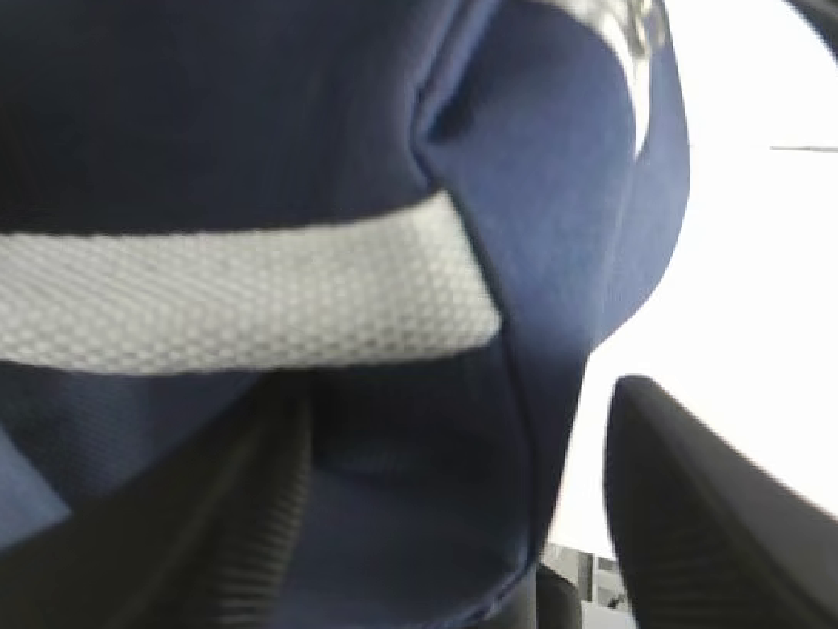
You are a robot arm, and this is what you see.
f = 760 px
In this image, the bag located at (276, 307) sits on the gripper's left.
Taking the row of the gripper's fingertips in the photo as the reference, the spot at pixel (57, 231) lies above it.
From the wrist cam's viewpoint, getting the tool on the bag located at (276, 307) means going up.
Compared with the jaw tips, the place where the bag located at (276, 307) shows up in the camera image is higher.
